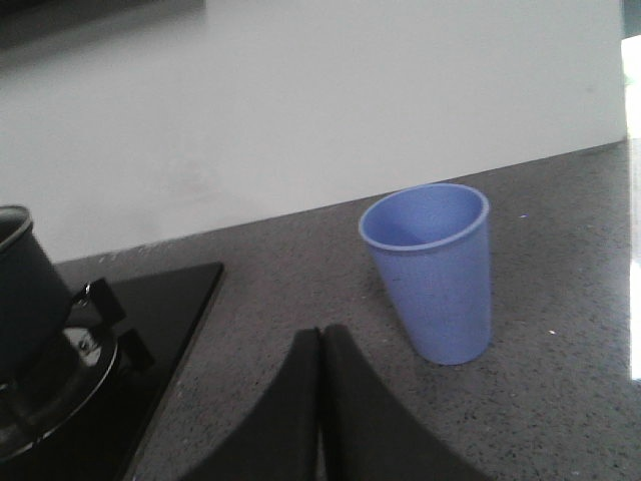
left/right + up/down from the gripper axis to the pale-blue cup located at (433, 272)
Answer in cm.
It's 6.5 centimetres right and 5.2 centimetres down in the gripper's frame.
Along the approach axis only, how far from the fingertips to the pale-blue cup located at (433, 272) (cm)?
Approximately 15.9 centimetres.
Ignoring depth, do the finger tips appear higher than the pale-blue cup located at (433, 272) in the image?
No.
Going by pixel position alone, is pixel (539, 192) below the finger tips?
No.
